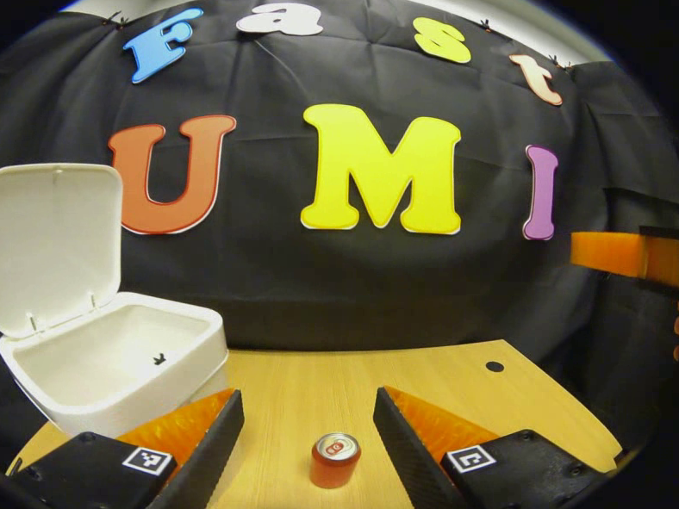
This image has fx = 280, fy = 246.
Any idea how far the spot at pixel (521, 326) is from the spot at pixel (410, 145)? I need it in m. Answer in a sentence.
The spot at pixel (521, 326) and the spot at pixel (410, 145) are 0.641 m apart.

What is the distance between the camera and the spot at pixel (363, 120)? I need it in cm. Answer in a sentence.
Looking through the camera, the spot at pixel (363, 120) is about 50.4 cm away.

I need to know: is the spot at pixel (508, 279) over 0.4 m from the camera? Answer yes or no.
Yes

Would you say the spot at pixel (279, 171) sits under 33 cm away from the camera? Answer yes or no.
No

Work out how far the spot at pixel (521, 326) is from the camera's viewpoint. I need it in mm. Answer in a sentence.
The spot at pixel (521, 326) is at a depth of 663 mm.

